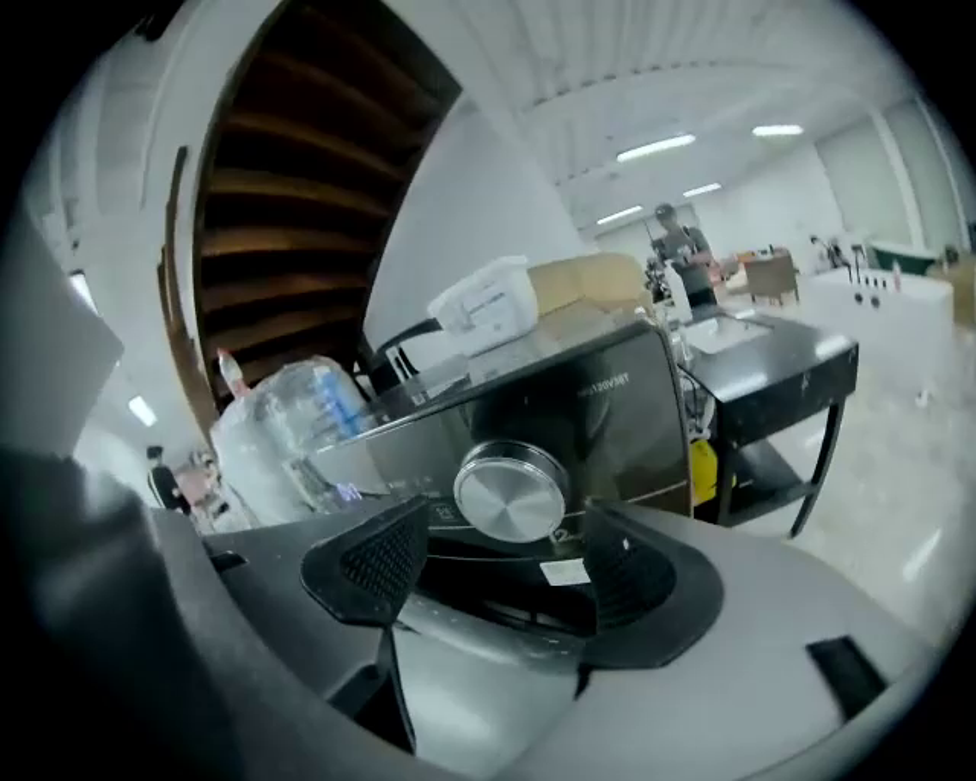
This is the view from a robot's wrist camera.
### Checking: how far is the dial from my camera right now? A rough figure will do. Don't use digits.
Eleven centimetres

### Tell me how wide the dial is. A rough figure will do. Don't use digits.
Six centimetres

